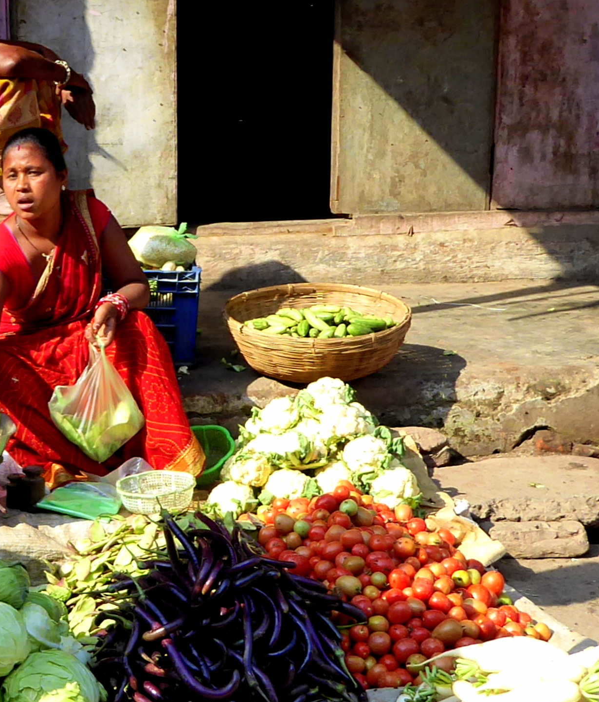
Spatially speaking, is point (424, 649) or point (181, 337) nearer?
point (424, 649)

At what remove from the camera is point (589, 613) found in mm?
4346

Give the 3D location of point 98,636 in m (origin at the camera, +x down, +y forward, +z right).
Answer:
(0.91, 3.58, -0.64)

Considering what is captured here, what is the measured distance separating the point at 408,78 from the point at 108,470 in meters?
3.45

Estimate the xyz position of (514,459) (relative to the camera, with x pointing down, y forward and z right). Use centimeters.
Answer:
(53, 550, 105)

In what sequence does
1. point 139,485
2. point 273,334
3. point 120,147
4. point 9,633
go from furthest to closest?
point 120,147
point 273,334
point 139,485
point 9,633

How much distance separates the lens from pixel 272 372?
17.2 feet

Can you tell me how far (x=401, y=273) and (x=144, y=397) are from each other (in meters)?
2.79

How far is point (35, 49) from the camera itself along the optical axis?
5224 mm

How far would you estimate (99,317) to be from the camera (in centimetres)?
458

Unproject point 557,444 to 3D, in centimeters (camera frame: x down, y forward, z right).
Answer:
(47, 562, 130)

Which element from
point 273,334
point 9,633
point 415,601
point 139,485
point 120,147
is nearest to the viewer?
point 9,633

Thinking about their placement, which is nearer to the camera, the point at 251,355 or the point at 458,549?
the point at 458,549

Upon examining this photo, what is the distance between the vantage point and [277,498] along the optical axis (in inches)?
178

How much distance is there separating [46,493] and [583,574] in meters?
2.23

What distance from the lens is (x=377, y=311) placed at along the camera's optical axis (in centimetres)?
577

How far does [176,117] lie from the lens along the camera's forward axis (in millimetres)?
6499

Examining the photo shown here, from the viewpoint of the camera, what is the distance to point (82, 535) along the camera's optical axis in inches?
165

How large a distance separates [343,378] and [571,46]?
316 cm

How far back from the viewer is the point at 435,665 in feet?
10.8

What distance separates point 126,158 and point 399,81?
5.88 feet

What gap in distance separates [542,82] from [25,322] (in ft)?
12.9

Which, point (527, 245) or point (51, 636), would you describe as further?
point (527, 245)
